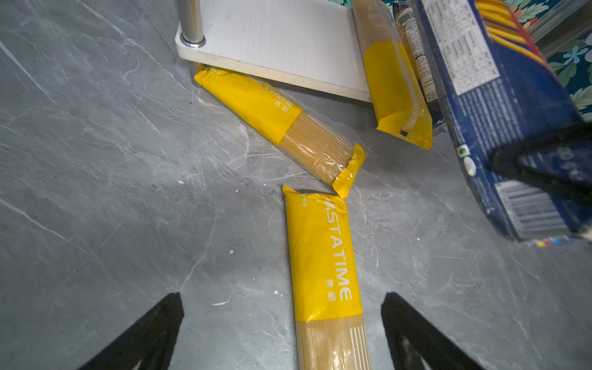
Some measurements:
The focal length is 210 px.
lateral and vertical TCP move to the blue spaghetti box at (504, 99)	Right: 156 mm; up: 74 mm
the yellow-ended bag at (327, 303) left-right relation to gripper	Right
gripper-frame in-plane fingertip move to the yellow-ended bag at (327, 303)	Right: 51 mm; down: 124 mm
